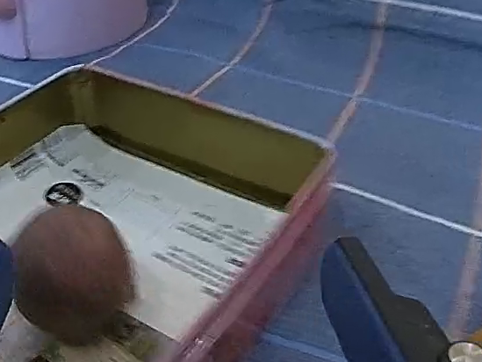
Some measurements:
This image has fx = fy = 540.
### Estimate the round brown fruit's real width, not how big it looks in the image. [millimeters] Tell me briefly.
Looks like 48 millimetres.

